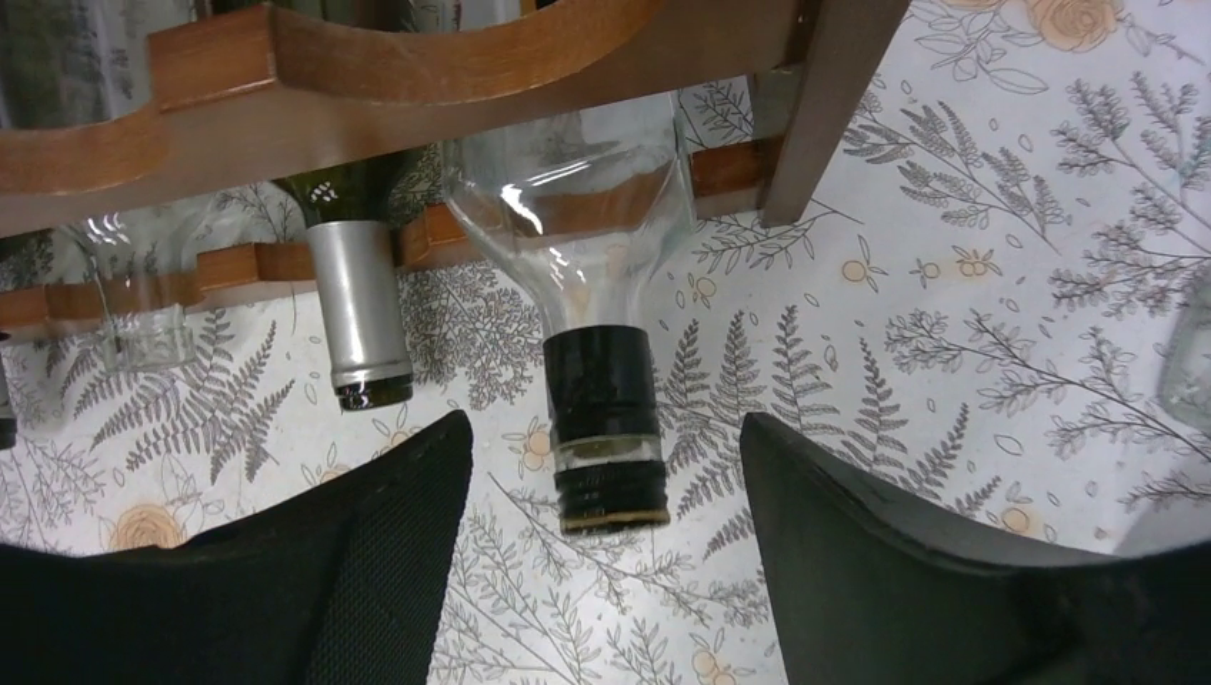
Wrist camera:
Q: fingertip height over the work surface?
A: 0.10 metres
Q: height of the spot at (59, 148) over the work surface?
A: 0.13 metres
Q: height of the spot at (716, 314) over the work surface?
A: 0.00 metres
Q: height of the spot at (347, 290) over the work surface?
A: 0.04 metres
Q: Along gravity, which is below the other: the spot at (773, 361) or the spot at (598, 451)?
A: the spot at (773, 361)
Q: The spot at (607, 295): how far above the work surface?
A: 0.08 metres
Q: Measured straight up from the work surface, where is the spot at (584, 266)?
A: 0.08 metres
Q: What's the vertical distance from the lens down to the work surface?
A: 0.24 metres
